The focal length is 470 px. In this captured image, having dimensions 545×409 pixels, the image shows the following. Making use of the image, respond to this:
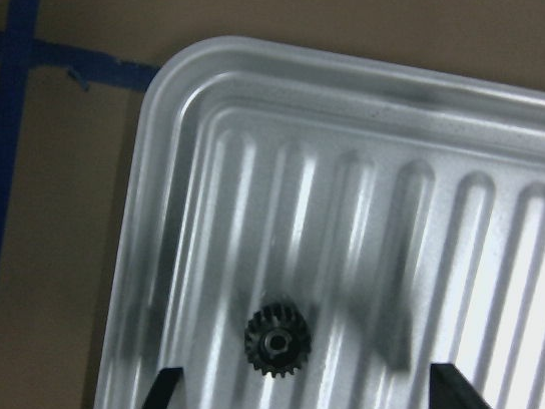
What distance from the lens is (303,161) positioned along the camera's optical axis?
0.153 m

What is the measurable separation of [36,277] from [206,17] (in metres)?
0.104

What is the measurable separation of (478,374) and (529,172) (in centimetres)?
6.9

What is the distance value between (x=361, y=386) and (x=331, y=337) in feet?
0.065

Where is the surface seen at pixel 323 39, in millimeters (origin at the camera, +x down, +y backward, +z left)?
(-54, -153, -16)

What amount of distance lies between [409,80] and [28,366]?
6.27 inches

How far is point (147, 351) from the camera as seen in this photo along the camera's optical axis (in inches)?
6.17

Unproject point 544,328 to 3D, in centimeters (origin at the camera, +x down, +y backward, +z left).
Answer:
(4.1, -15.5, -9.1)

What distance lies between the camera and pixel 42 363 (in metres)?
0.160

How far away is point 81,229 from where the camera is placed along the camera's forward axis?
0.157 metres

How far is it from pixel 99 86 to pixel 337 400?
0.132m

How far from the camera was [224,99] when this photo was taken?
15.2 centimetres

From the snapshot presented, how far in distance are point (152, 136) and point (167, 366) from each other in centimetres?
7.7

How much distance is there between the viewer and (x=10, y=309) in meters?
0.159

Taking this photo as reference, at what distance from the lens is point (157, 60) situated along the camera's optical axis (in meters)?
0.154

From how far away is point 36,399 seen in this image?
0.161 metres

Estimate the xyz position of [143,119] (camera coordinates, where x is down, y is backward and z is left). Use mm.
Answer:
(-26, -143, 39)

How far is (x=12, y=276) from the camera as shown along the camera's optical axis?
15.9 centimetres
